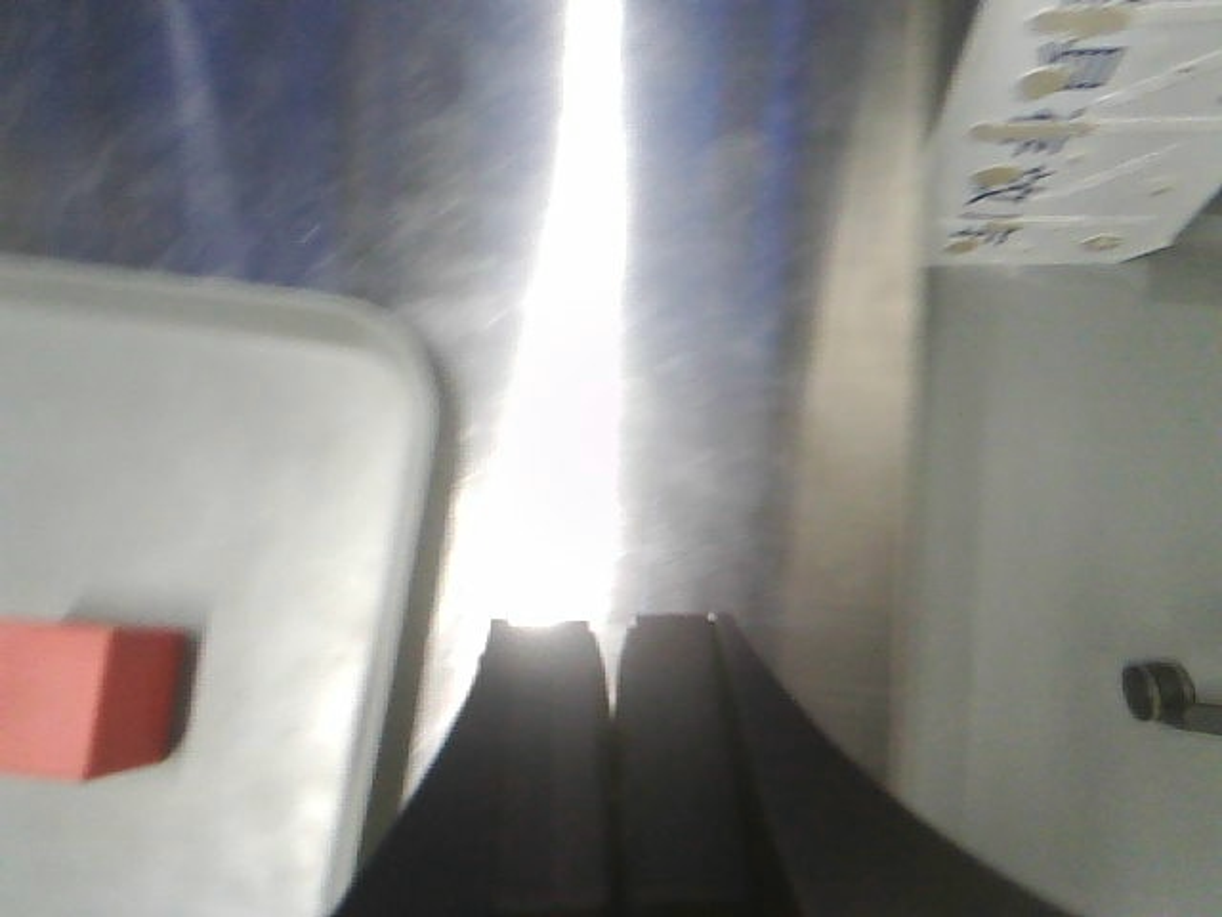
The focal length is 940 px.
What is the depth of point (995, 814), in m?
0.98
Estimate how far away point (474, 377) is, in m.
0.27
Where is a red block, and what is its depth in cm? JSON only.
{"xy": [86, 688], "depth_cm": 22.1}
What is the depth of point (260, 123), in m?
0.30
